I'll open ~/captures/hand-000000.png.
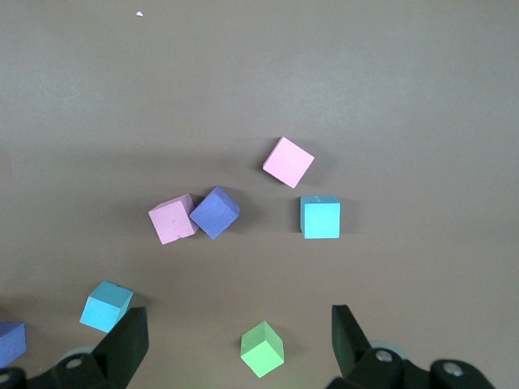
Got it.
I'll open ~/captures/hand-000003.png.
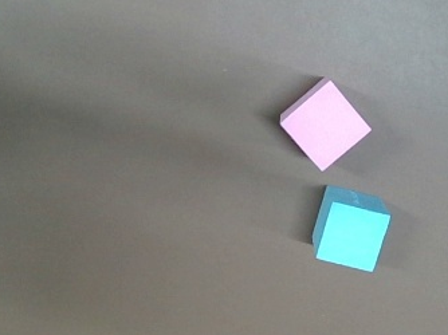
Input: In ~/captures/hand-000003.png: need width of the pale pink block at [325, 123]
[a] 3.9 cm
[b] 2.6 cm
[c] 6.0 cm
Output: c
